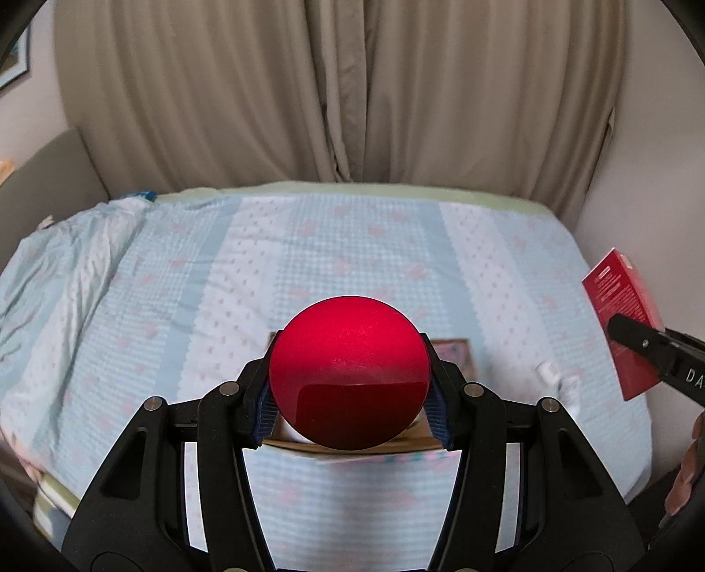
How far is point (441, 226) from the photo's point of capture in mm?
692

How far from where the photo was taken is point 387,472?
0.323 meters

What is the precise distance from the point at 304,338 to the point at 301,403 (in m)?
0.022

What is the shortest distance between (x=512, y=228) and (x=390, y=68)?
0.586 metres

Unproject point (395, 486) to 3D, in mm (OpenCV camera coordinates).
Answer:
(63, 322, 306)

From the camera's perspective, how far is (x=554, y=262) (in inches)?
24.10

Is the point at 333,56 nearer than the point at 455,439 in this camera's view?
No

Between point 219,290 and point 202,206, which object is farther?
point 202,206

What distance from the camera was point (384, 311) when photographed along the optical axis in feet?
0.302

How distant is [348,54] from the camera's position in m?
0.584

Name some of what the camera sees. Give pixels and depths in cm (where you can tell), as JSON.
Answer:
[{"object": "red carton", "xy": [611, 292]}, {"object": "open cardboard box", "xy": [450, 352], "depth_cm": 40.6}, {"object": "round red jar", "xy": [349, 374], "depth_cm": 7.9}, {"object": "crumpled quilt", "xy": [66, 273]}, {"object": "light blue patterned bedsheet", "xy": [309, 247], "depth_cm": 63.3}]

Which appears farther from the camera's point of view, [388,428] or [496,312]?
[496,312]

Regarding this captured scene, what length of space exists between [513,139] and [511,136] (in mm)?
20

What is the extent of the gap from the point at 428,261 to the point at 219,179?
2.489 feet

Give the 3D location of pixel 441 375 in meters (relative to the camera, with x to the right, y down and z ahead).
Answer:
(0.030, 0.035, 0.083)

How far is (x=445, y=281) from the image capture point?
57.0cm

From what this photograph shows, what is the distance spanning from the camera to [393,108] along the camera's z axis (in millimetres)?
700

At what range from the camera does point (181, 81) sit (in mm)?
565
